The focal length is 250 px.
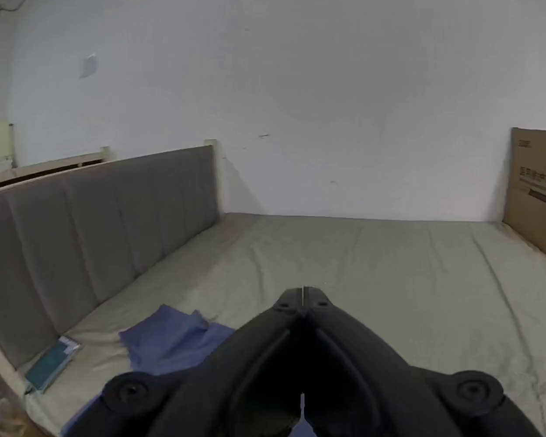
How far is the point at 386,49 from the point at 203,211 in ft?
3.594

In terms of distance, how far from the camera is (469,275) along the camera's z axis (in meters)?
0.586

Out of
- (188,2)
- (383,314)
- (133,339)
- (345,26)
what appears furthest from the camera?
(188,2)

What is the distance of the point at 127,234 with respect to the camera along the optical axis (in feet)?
2.169

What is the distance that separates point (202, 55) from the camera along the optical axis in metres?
1.052

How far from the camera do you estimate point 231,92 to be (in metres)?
1.087

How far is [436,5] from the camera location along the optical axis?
674 mm

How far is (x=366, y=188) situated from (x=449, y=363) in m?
0.858

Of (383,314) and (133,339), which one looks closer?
(133,339)

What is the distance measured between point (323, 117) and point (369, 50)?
1.243ft

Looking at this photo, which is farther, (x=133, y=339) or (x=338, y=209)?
(x=338, y=209)

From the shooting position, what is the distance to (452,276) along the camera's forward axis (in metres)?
0.604

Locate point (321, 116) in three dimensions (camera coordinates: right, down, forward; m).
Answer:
(0.213, -0.452, 1.025)

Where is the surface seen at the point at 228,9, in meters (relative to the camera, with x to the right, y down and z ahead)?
(-0.258, -1.023, 0.935)

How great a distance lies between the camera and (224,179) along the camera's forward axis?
4.097ft

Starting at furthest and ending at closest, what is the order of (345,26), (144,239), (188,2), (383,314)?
(188,2)
(345,26)
(144,239)
(383,314)

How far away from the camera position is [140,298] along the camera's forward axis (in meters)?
0.608

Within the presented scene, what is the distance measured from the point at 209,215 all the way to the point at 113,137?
2.991 ft

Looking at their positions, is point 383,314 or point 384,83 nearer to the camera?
point 383,314

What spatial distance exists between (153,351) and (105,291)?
10.78 inches

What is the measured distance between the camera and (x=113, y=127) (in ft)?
4.349

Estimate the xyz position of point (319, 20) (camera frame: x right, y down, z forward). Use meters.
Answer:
(0.188, -0.889, 0.865)

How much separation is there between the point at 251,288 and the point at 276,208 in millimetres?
626
